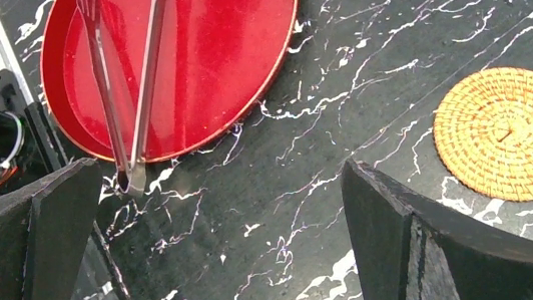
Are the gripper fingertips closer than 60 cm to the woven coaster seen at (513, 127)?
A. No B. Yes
B.
